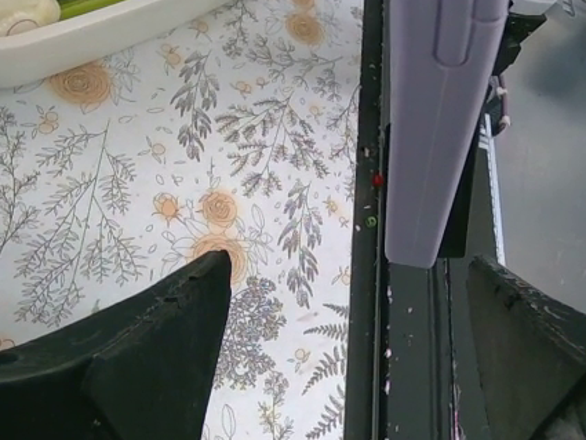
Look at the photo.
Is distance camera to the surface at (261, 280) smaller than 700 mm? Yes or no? yes
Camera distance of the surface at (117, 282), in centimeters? The surface at (117, 282) sits about 37.4 cm away.
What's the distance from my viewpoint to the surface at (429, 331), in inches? Somewhere near 17.6 in.
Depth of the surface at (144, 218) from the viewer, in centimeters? The depth is 39.8 cm.
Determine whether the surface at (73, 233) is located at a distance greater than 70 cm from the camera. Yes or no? no
